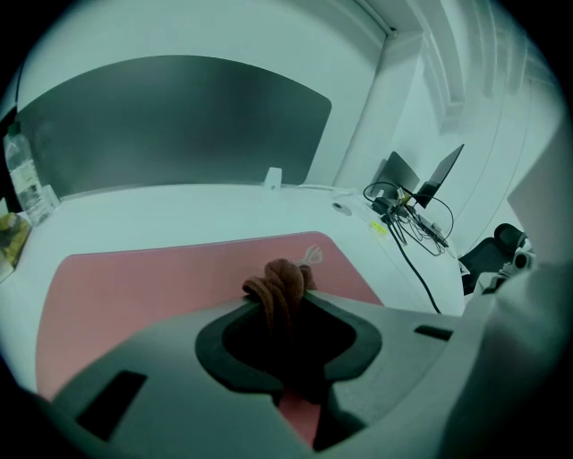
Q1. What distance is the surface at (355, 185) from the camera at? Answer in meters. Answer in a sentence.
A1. From where the picture was taken, the surface at (355, 185) is about 0.690m away.

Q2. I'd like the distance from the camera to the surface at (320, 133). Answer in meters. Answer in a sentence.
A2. Relative to the camera, the surface at (320, 133) sits at a depth of 0.292m.

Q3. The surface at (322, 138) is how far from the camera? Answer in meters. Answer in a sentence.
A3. The surface at (322, 138) lies at roughly 0.576m from the camera.

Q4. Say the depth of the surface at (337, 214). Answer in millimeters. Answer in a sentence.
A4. The camera is separated from the surface at (337, 214) by 344mm.

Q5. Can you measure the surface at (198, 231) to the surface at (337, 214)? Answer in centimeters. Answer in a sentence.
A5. Measured point to point, the surface at (198, 231) and the surface at (337, 214) are 31.6cm apart.

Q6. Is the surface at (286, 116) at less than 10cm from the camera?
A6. Nope.

